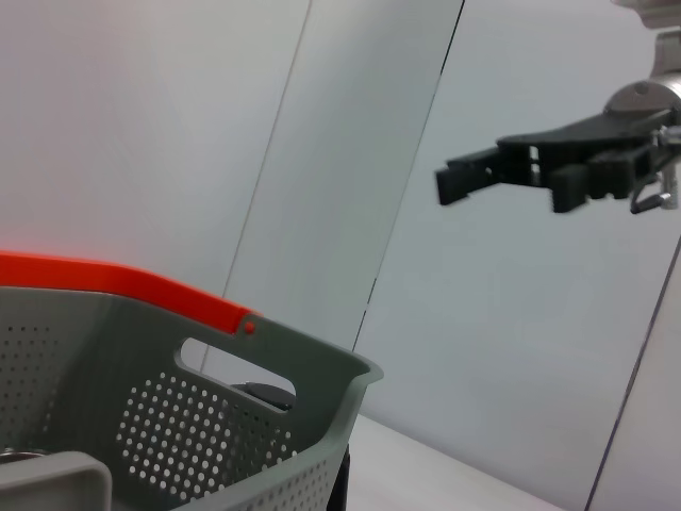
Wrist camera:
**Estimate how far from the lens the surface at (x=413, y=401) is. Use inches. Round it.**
Approx. 38 in

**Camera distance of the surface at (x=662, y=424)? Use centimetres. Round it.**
Approx. 82 cm

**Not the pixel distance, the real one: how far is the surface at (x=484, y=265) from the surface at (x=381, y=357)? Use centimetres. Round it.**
Approx. 21 cm

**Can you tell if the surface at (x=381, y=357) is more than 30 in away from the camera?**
Yes

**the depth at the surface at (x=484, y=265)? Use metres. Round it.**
Approx. 0.93 m

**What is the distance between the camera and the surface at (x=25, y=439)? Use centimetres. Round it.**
Approx. 49 cm

